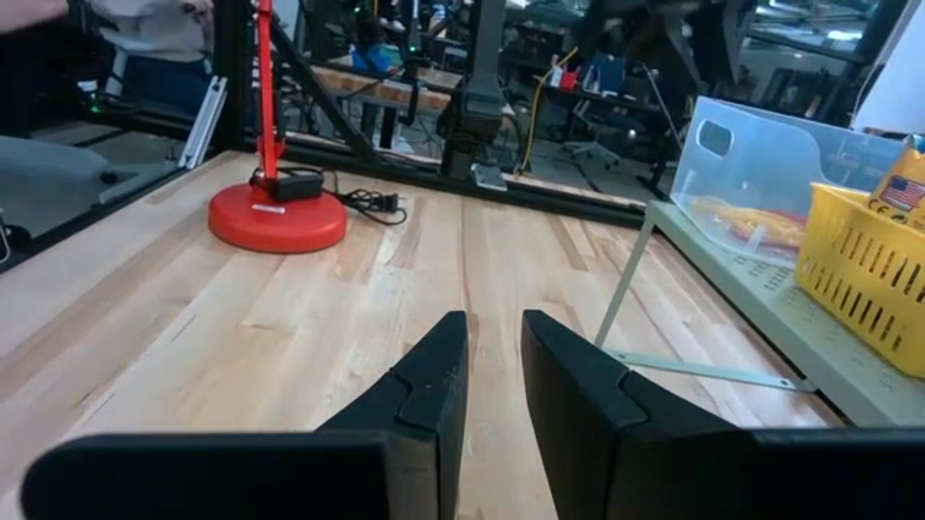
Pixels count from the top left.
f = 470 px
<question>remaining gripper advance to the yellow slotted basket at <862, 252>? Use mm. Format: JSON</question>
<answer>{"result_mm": 126}</answer>
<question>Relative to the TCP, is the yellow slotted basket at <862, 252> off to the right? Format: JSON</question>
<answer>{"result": true}</answer>
